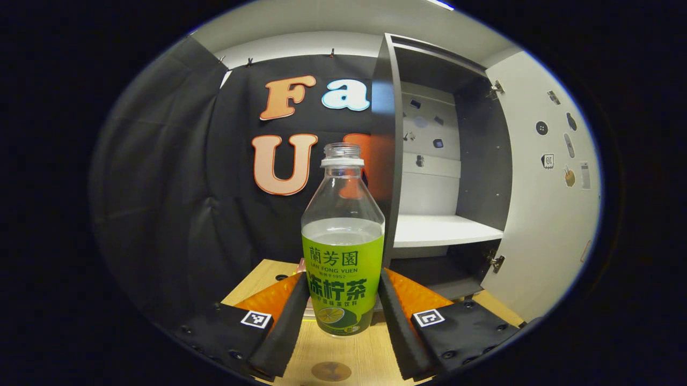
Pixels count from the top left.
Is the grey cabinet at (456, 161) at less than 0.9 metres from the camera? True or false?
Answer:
true
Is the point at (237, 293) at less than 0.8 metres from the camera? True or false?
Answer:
true
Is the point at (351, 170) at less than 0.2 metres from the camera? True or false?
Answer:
true
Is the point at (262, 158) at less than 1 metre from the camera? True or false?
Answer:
true
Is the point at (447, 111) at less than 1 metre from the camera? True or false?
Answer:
true
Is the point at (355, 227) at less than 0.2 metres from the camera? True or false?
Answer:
true
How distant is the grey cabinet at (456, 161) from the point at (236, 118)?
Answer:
~1.099 metres
